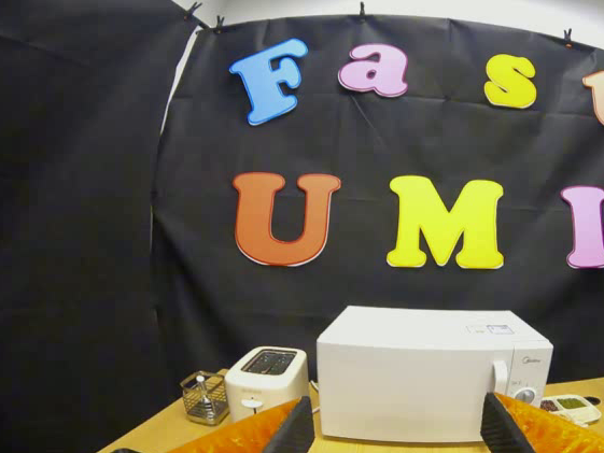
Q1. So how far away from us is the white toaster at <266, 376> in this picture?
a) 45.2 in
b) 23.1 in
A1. b)

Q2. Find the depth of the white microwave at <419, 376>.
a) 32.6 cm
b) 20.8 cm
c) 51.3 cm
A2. c)

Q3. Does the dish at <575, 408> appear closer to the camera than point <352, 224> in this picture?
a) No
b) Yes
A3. b)

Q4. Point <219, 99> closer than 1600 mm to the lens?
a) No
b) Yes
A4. b)

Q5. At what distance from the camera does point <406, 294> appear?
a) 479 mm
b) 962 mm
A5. b)

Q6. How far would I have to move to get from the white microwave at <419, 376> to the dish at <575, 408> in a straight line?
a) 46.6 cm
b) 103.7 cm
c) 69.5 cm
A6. a)

